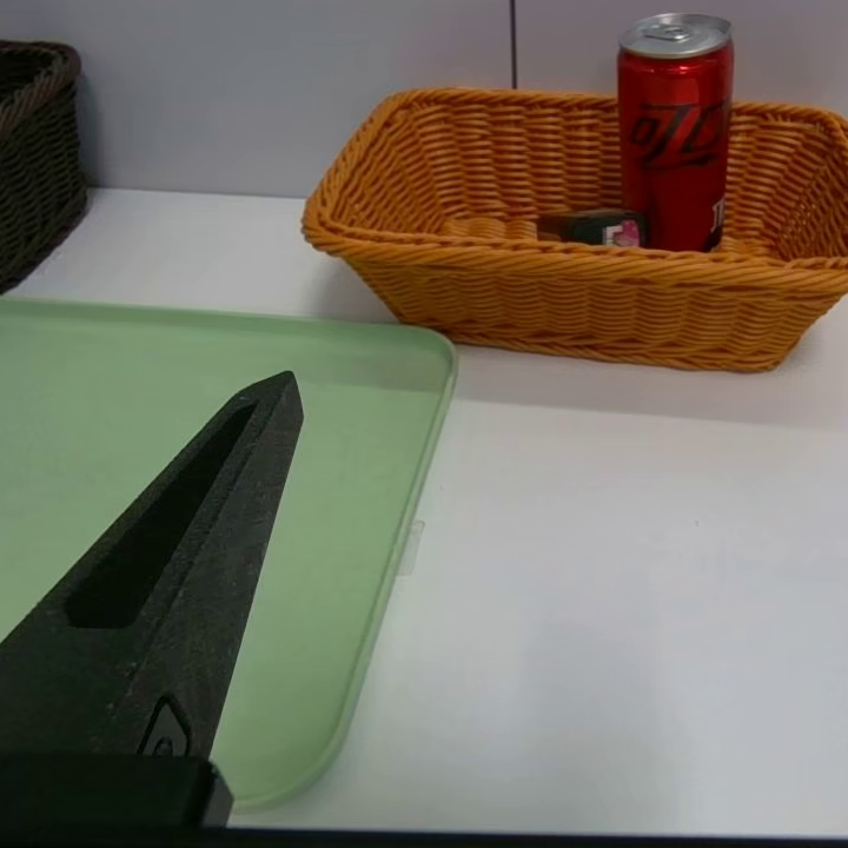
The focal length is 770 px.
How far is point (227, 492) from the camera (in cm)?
8.9
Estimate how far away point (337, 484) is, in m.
0.369
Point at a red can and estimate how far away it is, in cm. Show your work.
Pixel: (674, 45)
Endpoints: (621, 131), (728, 131)
Apparent size = 728 − 621 = 107 px
True size ≈ 5.3 cm
Distance from the camera = focal length × true size ÷ apparent size = 770 × 5.3 ÷ 107 = 38.1 cm
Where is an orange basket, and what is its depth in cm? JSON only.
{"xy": [464, 160], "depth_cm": 51.7}
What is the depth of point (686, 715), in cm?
28.5
